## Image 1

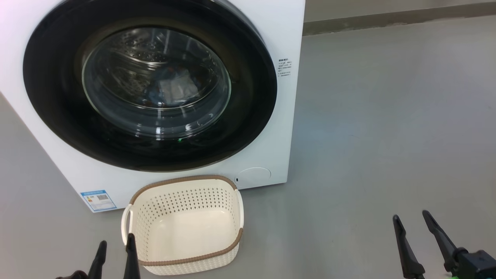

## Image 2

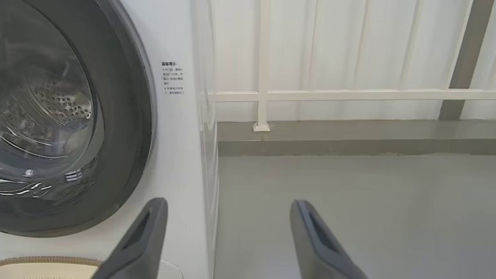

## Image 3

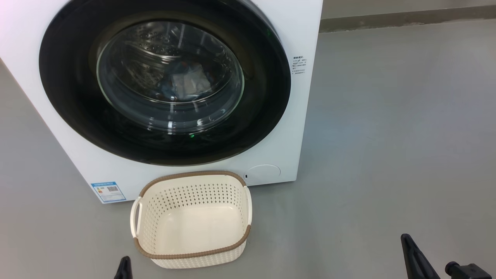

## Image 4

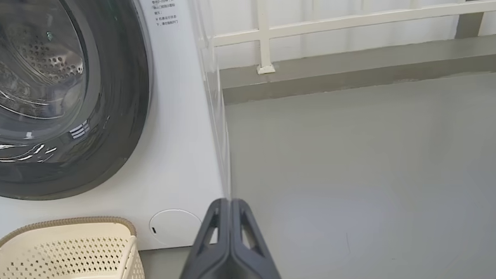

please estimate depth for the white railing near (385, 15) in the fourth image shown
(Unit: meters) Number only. 1.127
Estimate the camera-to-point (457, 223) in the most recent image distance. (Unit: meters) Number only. 0.605
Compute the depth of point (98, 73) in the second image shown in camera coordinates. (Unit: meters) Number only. 0.396
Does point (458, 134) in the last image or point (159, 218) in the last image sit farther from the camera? point (458, 134) in the last image
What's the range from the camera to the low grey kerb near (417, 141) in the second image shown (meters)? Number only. 1.219
